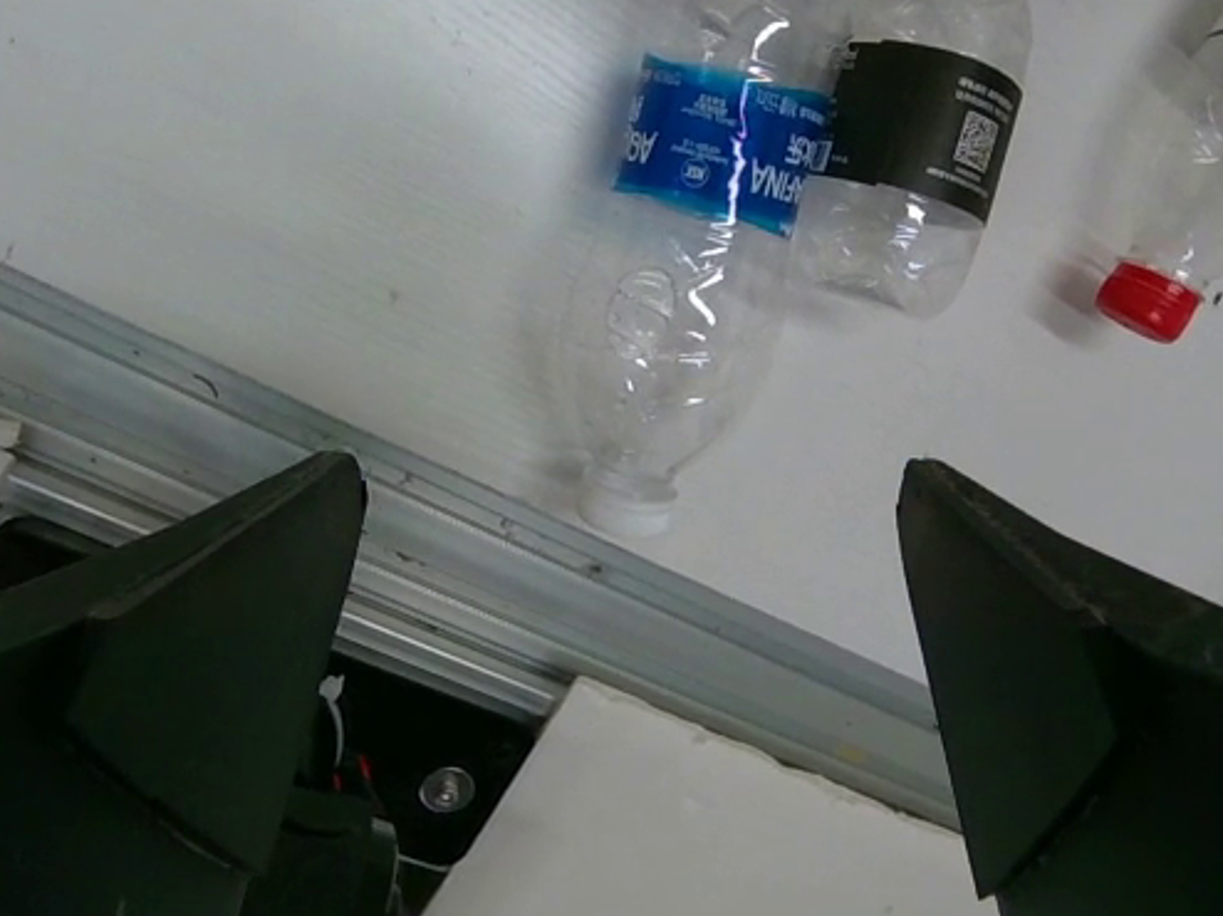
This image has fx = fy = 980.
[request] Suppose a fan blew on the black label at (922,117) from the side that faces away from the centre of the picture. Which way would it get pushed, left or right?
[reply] Left.
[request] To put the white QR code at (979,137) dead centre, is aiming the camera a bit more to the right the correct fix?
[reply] Yes.
